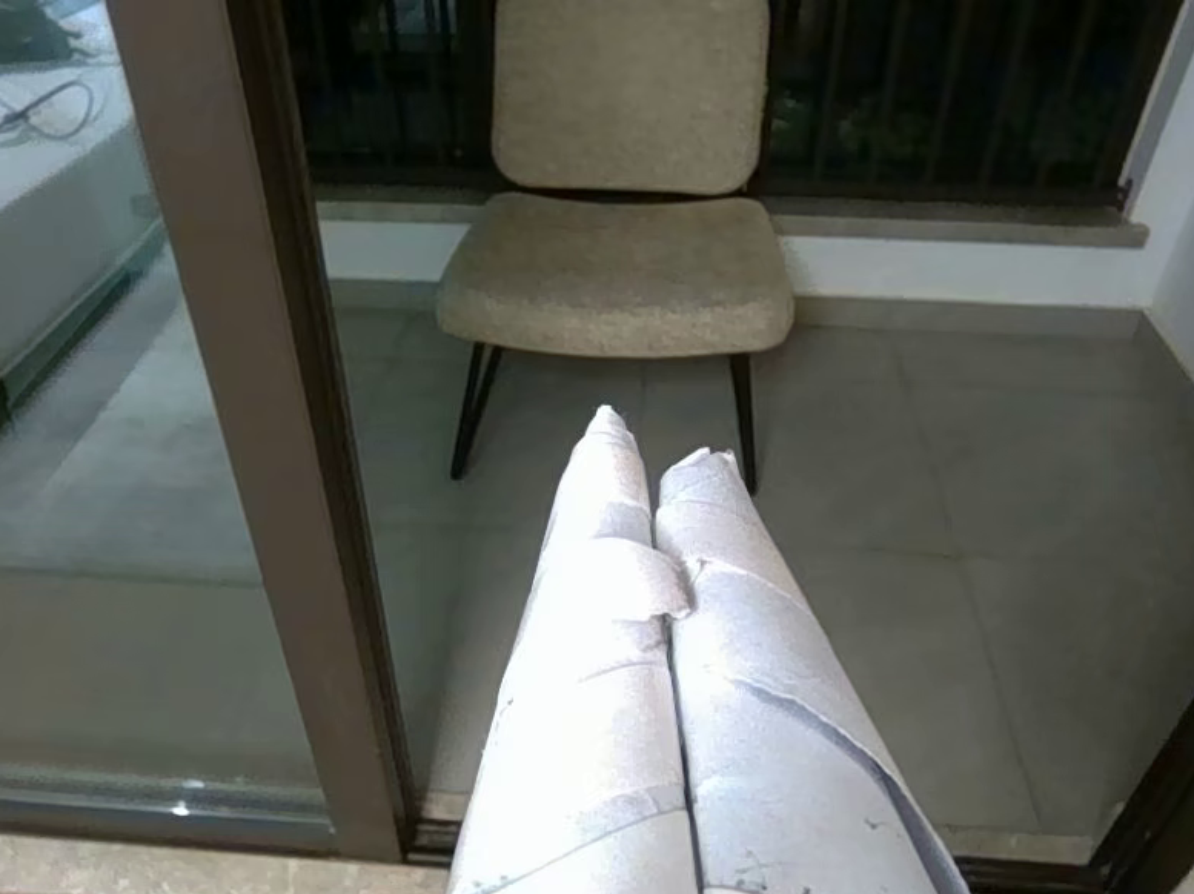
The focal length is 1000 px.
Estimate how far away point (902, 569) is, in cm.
174.1
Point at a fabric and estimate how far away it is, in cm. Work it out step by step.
Pixel: (580, 278)
Opposite edges: (446, 272), (787, 280)
Span in the image = √((787 − 446)² + (280 − 272)²) = 341 px
Real span ≈ 61.6 cm
Depth = focal length × real span / span in the image = 1000 × 61.6 / 341 = 180.6 cm
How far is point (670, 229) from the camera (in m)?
1.95
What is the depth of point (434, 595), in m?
1.72
